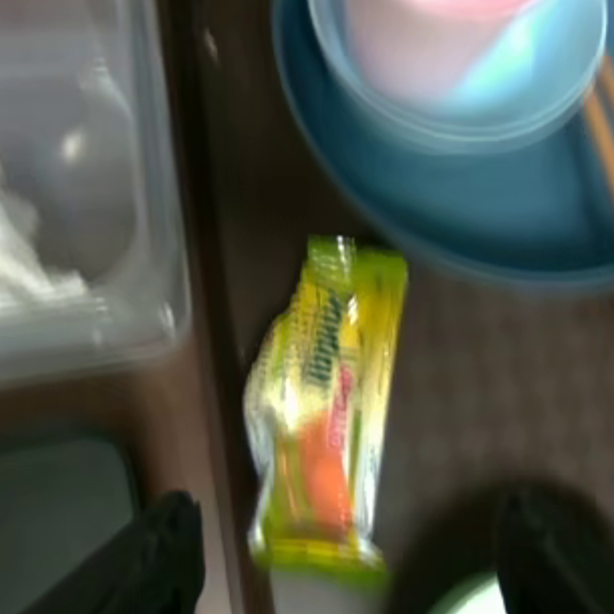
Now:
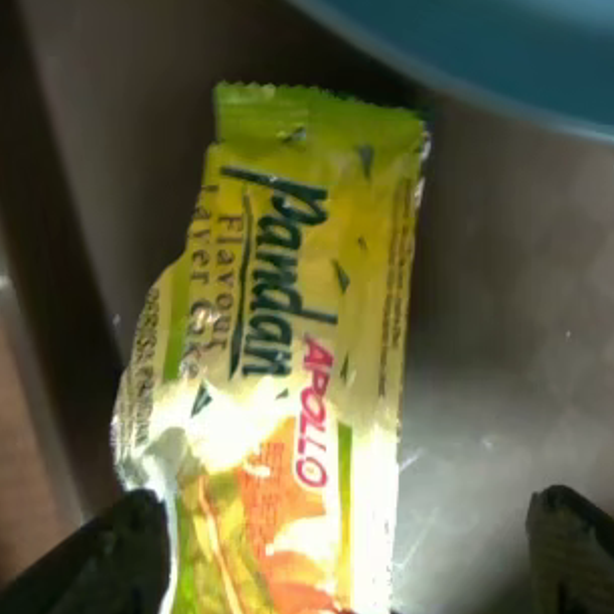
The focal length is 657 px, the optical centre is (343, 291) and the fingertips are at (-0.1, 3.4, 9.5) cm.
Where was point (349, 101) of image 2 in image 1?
[371, 254]
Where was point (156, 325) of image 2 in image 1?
[271, 348]
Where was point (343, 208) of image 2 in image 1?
[366, 303]
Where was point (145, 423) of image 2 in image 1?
[259, 399]
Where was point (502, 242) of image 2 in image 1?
[439, 331]
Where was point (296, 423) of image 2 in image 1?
[330, 413]
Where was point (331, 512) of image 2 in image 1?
[344, 464]
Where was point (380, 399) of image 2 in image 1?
[378, 397]
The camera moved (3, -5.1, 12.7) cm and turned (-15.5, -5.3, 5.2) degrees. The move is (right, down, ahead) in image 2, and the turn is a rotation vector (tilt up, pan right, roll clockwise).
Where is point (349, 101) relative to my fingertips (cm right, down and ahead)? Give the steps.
Match in image 1: (371, 254)
Lens distortion: small
With the camera's turn undone = (371, 254) rotated by (15.5, 5.3, -5.2) degrees = (424, 62)
Parallax in x = 424 − 349 = 75 px
Pixels from centre = 424 − 343 = 81 px
Depth = (focal length × move right − pixels from centre × move ahead) / parallax = (657 × 3 − 81 × 12.7) / 75 = (1971 − 1028.7) / 75 = 942.3 / 75 = 12.6 cm
Right of the camera = (x − centre x) × depth / focal length = (349 − 343) × 12.6 / 657 = 0.1 cm
Down from the camera = (y − centre y) × depth / focal length = (101 − 291) × 12.6 / 657 = -3.6 cm
Offset = (right, down, depth) − fingertips = (0.1, -3.6, 12.6) − (-0.1, 3.4, 9.5) = (0.2, -7.0, 3.1) cm
Between the fingers? no
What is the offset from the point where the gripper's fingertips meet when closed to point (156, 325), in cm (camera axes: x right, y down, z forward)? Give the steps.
Match in image 1: (271, 348)
Lens distortion: small
With the camera's turn undone = (271, 348) rotated by (15.5, 5.3, -5.2) degrees = (329, 173)
Parallax in x = 329 − 156 = 173 px
Pixels from centre = 329 − 343 = -14 px
Depth = (focal length × move right − pixels from centre × move ahead) / parallax = (657 × 3 − (-14) × 12.7) / 173 = (1971 − (-177.8)) / 173 = 2148.8 / 173 = 12.4 cm
Right of the camera = (x − centre x) × depth / focal length = (156 − 343) × 12.4 / 657 = -3.5 cm
Down from the camera = (y − centre y) × depth / focal length = (325 − 291) × 12.4 / 657 = 0.6 cm
Offset = (right, down, depth) − fingertips = (-3.5, 0.6, 12.4) − (-0.1, 3.4, 9.5) = (-3.4, -2.8, 2.9) cm
Between the fingers? no
